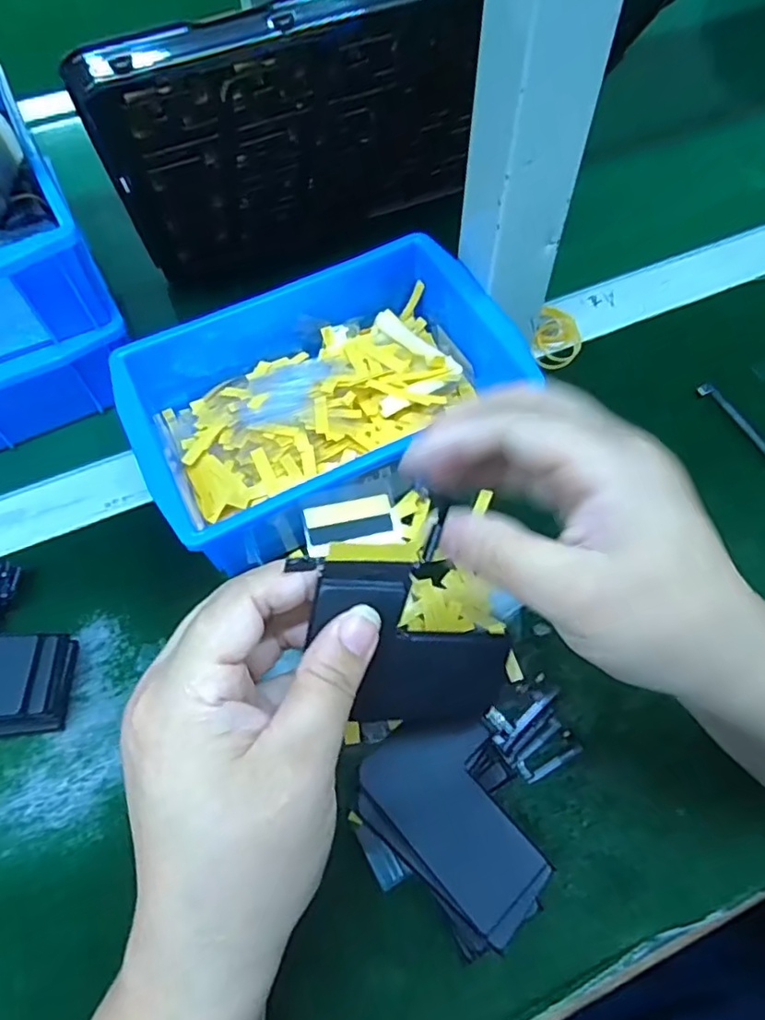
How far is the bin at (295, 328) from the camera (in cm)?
34.2
